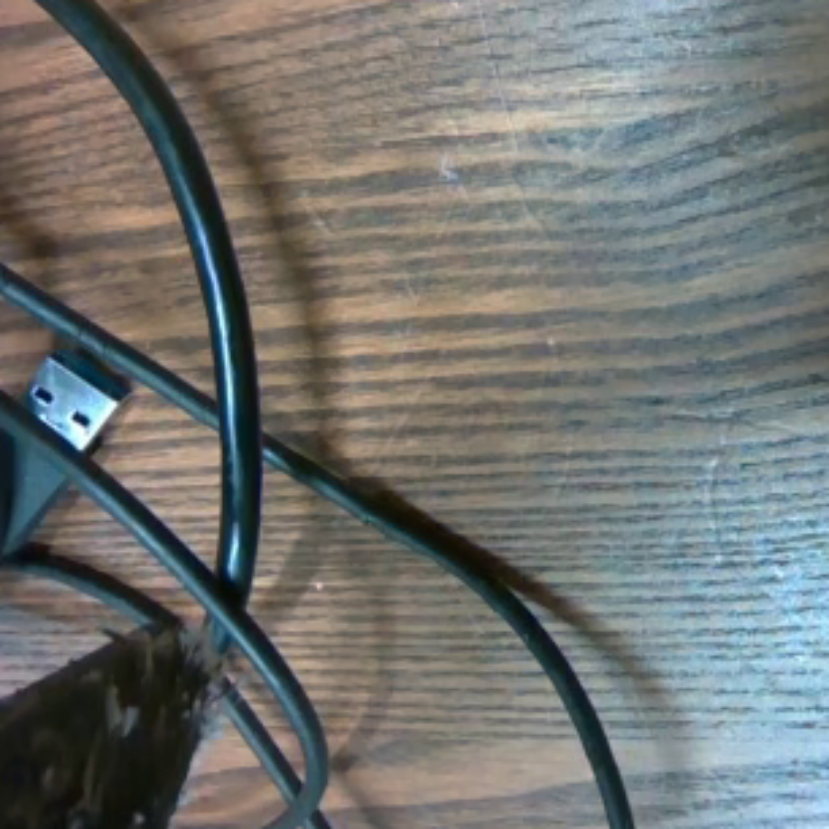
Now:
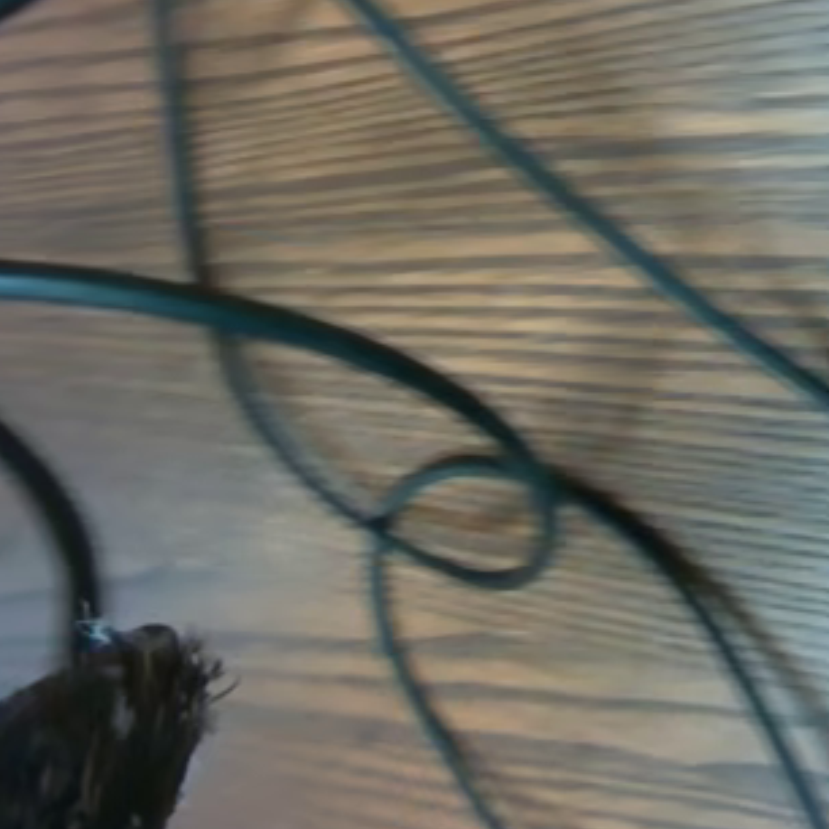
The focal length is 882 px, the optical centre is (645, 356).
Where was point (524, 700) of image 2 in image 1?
hidden
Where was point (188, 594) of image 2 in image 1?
out of view
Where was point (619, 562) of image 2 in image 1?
hidden
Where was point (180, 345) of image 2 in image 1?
out of view
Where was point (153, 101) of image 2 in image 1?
out of view
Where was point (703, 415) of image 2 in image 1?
[195, 489]
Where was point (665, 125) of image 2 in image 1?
[91, 222]
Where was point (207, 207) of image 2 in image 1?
out of view
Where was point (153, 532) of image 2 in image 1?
out of view
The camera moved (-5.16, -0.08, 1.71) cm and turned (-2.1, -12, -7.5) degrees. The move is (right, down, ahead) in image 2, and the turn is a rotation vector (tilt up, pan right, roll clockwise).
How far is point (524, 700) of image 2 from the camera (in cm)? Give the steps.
In image 1: hidden, so can't triangulate
Estimated depth ≈ 17.5 cm
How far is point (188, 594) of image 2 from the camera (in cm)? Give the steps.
In image 1: out of view, so can't triangulate
Estimated depth ≈ 22.1 cm
